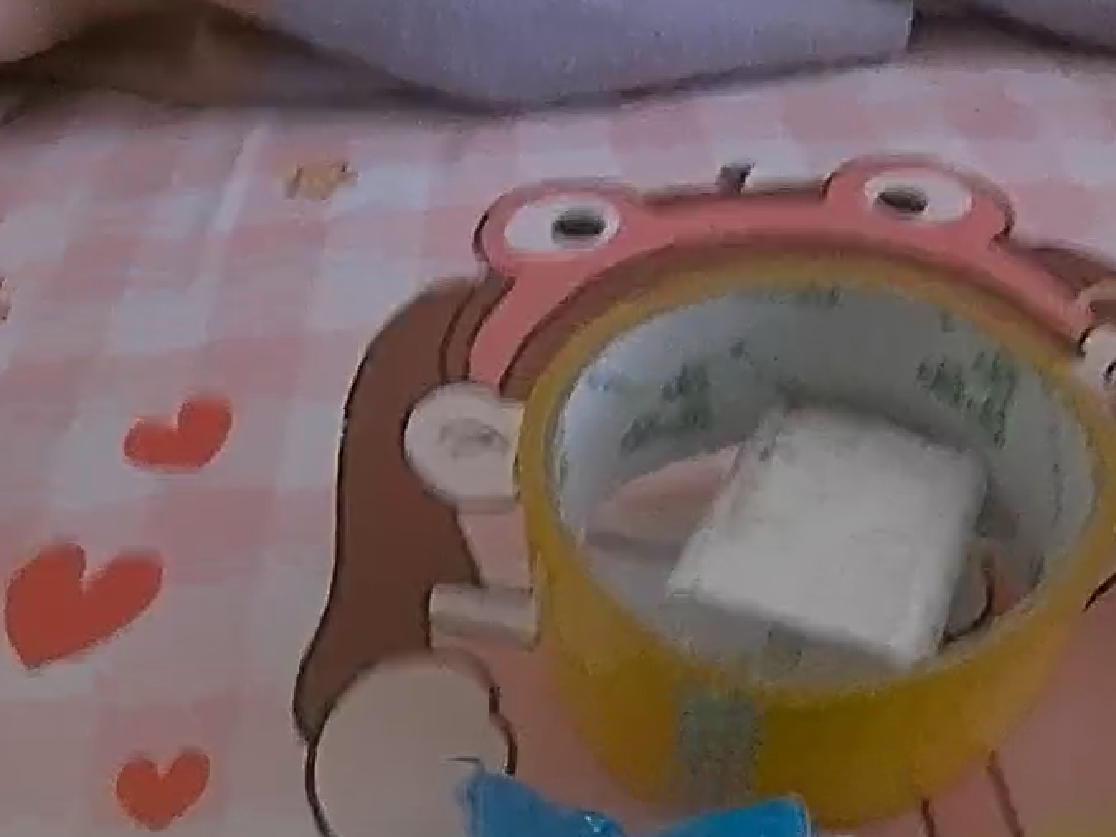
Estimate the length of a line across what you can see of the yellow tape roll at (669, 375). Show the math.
True span ≈ 8.2 cm
Opposite edges: (522, 499), (1100, 575)
Apparent span = sqrt((1100 - 522)^2 + (575 - 499)^2) = 583 px
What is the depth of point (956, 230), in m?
0.303
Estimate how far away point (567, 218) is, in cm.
30.5
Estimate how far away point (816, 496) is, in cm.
19.8
